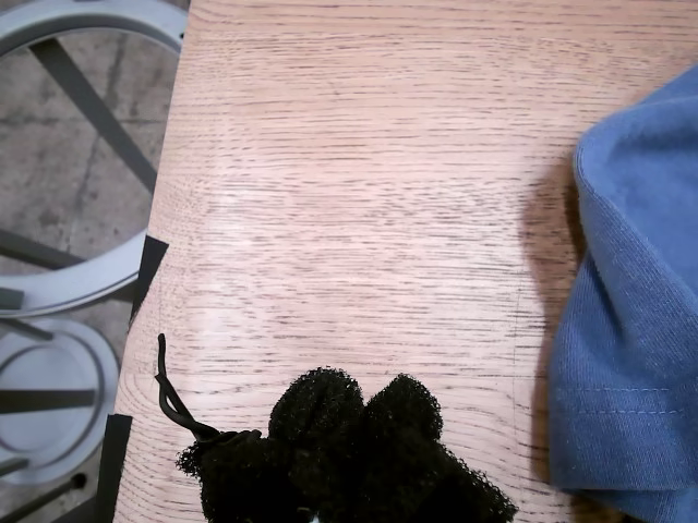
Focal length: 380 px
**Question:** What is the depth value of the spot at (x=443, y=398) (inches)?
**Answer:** 5.5 in

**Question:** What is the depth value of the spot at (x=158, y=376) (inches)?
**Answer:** 5.8 in

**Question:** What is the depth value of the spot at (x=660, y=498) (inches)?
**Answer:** 4.2 in

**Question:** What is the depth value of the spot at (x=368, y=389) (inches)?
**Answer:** 5.6 in

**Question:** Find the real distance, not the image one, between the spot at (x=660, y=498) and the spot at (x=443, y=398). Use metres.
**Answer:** 0.065 m

